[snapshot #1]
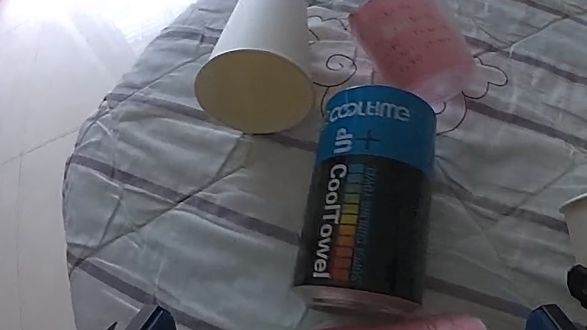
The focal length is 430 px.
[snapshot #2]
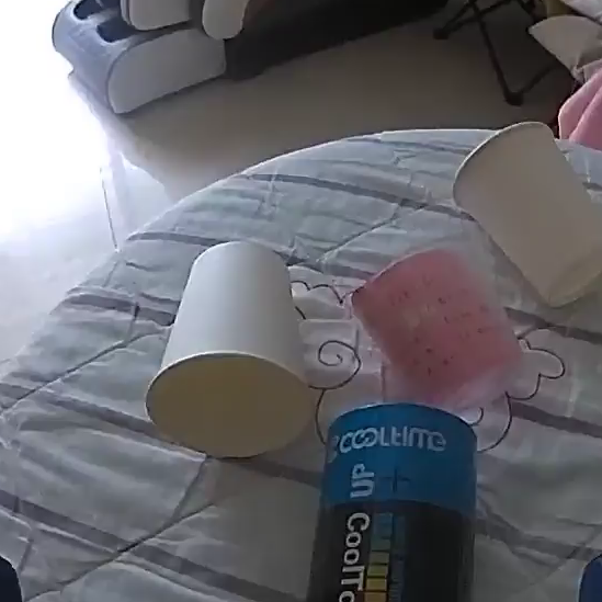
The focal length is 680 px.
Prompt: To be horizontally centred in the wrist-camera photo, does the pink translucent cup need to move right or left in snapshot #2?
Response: left

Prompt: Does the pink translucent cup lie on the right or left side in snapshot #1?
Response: right

